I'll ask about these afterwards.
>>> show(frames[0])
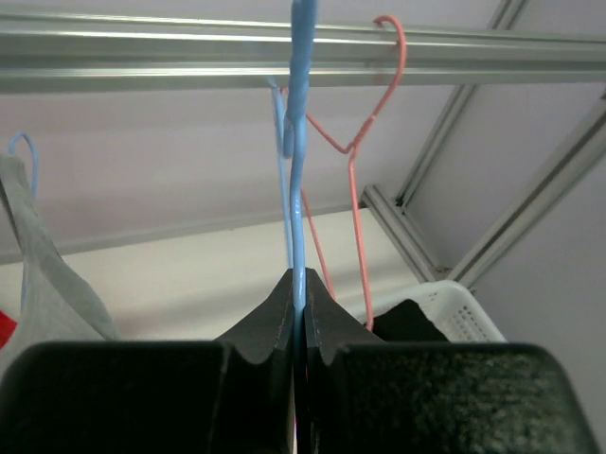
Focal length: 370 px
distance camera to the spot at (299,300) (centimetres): 10.7
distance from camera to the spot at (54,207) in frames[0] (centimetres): 60.7
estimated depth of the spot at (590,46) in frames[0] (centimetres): 31.0
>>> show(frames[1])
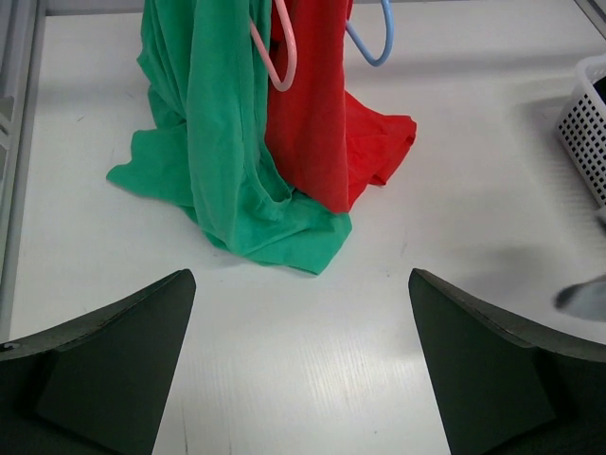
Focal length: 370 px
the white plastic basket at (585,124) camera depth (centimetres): 51.1
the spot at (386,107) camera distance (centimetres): 57.0
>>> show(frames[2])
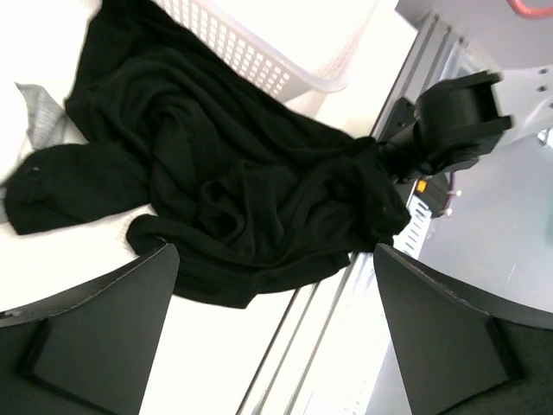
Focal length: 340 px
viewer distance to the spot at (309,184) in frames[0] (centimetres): 79.7
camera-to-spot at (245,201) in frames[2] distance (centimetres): 30.9
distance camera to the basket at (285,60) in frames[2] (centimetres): 30.1
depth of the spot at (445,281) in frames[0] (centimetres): 64.3
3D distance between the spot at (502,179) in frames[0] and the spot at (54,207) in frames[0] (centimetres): 79.1
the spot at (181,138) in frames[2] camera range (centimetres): 30.4
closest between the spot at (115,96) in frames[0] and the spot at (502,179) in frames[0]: spot at (115,96) in frames[0]
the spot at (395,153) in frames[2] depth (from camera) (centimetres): 40.5
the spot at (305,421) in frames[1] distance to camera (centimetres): 38.4
